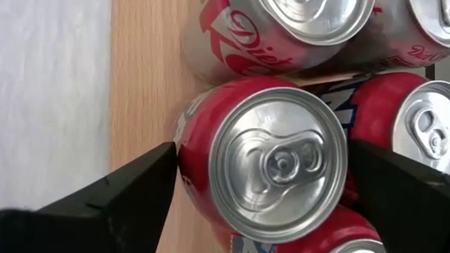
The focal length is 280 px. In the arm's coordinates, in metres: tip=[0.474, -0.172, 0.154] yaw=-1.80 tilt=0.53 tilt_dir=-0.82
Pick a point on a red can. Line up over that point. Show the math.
Red can: at (276, 170)
Spot straight below the gripper: (264, 158)
Error right in the picture ≈ -0.003 m
Error up in the picture ≈ -0.003 m
Picture right, in the arm's axes = (cos(yaw), sin(yaw)) = (cos(-1.80), sin(-1.80)) = (-0.227, -0.974)
Picture up, in the arm's axes = (-sin(yaw), cos(yaw)) = (0.974, -0.227)
Move = error right · picture right + error up · picture up = -0.003 · (-0.227, -0.974) + (-0.003) · (0.974, -0.227) = (-0.002, 0.004) m
Target = tip + move = (0.474, -0.172) + (-0.002, 0.004) = (0.472, -0.168) m
Distance to move = √((-0.002)² + 0.004²) = 0.004 m
Already lined up (within 0.02 m)? 0.004 < 0.02, so yes
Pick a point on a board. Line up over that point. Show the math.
Board: at (143, 59)
Spot straight below the gripper: (264, 158)
Error right in the picture ≈ -0.048 m
Error up in the picture ≈ 0.063 m
Picture right, in the arm's axes = (cos(yaw), sin(yaw)) = (cos(-1.80), sin(-1.80)) = (-0.227, -0.974)
Picture up, in the arm's axes = (-sin(yaw), cos(yaw)) = (0.974, -0.227)
Move = error right · picture right + error up · picture up = -0.048 · (-0.227, -0.974) + 0.063 · (0.974, -0.227) = (0.072, 0.032) m
Target = tip + move = (0.474, -0.172) + (0.072, 0.032) = (0.546, -0.140) m
Distance to move = √(0.072² + 0.032²) = 0.079 m
Already lined up (within 0.02 m)? 0.079 ≥ 0.02, so no
